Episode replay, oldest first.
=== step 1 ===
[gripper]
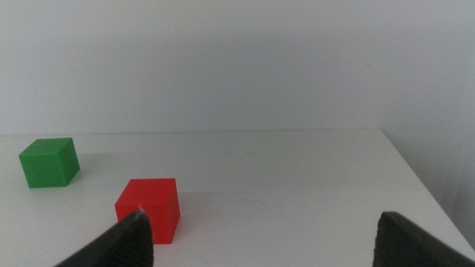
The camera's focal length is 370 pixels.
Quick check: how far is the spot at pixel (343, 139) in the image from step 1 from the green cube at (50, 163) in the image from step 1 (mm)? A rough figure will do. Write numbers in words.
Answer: Four hundred forty-four millimetres.
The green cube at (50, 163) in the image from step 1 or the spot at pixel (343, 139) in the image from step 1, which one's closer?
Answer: The green cube at (50, 163) in the image from step 1.
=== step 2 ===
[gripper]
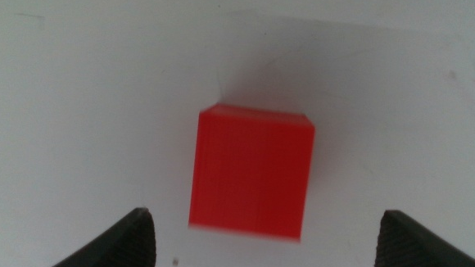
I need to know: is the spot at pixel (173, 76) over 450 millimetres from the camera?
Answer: No.
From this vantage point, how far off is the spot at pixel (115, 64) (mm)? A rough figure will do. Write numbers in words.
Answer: Two hundred five millimetres.
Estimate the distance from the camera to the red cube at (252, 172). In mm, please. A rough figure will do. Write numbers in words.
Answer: One hundred sixty-three millimetres.
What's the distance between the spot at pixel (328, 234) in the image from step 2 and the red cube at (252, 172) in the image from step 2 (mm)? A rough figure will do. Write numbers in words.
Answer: Seventy-nine millimetres.
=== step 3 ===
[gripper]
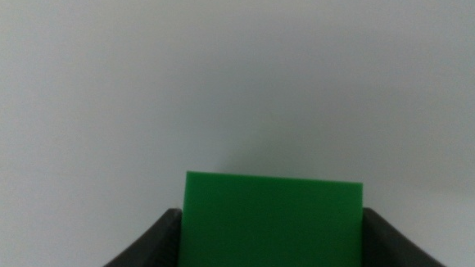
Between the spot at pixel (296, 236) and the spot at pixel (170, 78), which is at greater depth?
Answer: The spot at pixel (170, 78).
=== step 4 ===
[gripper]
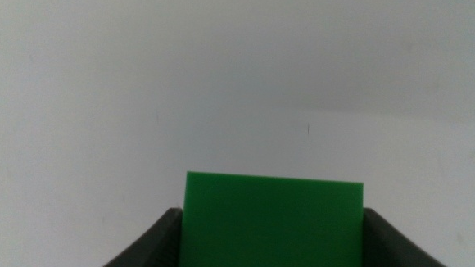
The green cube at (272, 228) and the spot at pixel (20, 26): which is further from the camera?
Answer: The spot at pixel (20, 26).
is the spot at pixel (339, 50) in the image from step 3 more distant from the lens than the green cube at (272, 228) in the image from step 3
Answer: Yes.
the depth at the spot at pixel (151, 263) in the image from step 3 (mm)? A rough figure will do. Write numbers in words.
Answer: Eighty-three millimetres.
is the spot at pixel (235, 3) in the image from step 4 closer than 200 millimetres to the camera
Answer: No.
